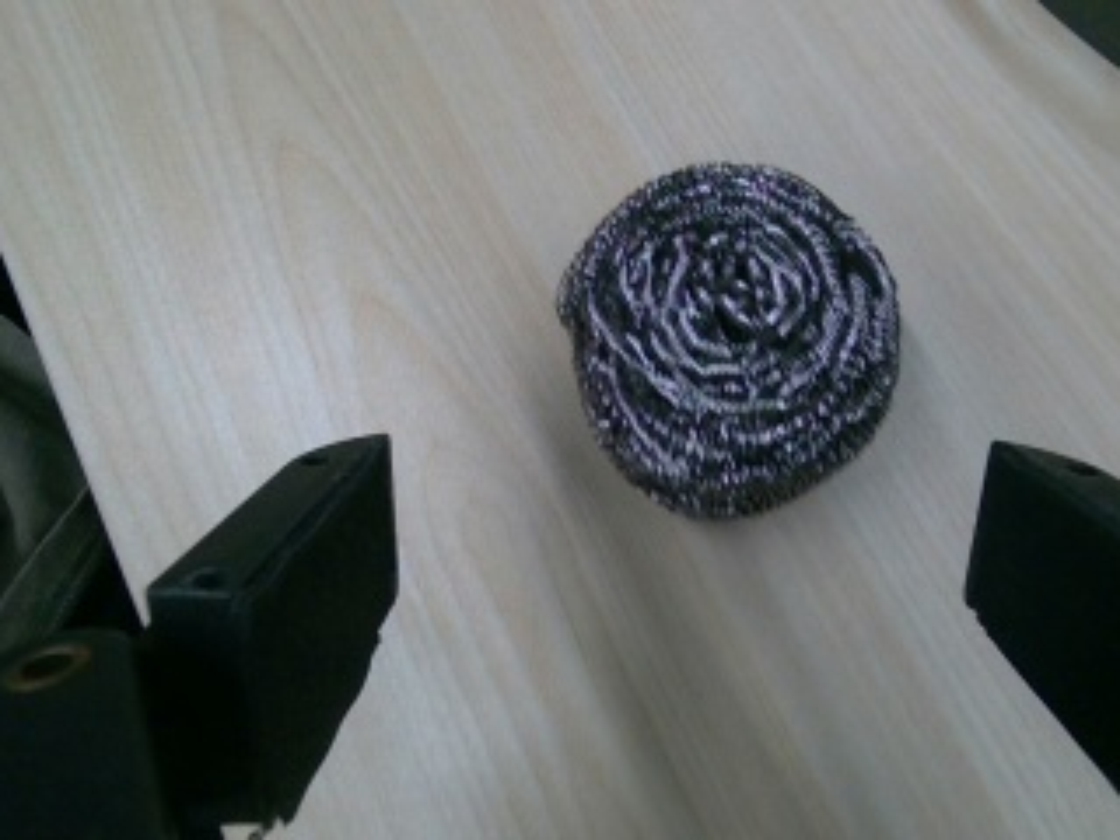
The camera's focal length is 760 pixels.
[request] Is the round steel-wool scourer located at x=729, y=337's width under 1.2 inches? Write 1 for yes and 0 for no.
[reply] 0
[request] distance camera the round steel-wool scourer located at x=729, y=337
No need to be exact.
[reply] roughly 5 inches
